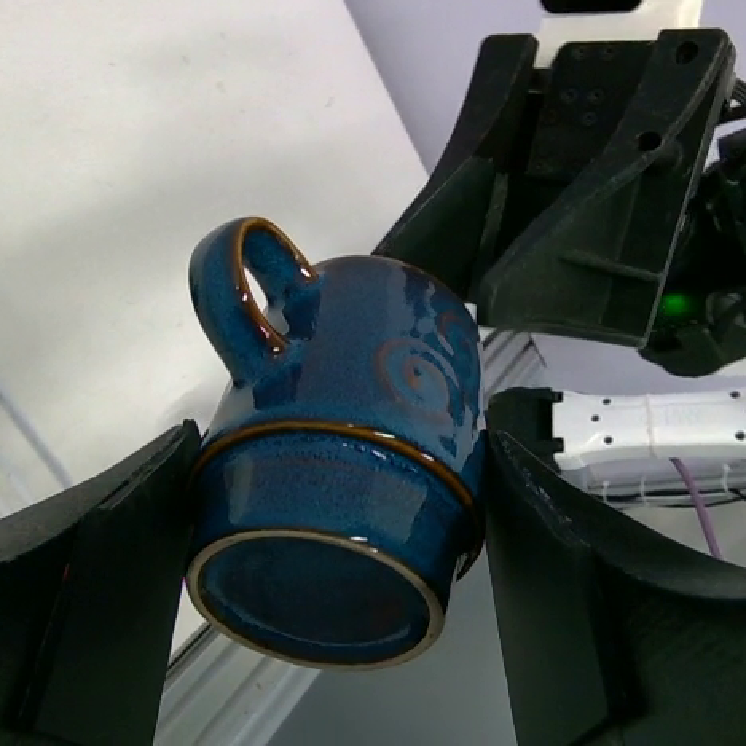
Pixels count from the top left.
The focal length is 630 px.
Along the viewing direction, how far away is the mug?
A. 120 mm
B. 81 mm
A. 120 mm
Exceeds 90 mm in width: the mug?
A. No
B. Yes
A. No
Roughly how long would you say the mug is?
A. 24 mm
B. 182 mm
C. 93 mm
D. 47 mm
C. 93 mm
